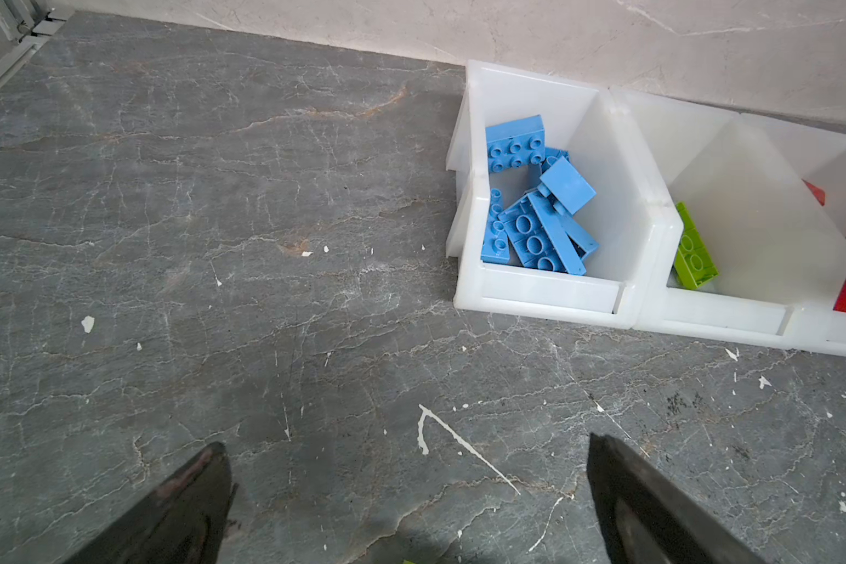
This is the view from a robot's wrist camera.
Counting pixel rows from the top of the image, which of the blue brick seen at (515, 140) or the green brick seen at (694, 265) has the lower row index?
A. the blue brick
B. the green brick
-> A.
Suppose the lens faces south horizontally: is the green brick seen at (694, 265) more to the east or west of the image centre?
A. west
B. east
-> A.
If the frame were rotated by two half-turns, where would the blue brick seen at (515, 140) sit relative to the green brick seen at (694, 265), right or left?
A. right
B. left
-> B.
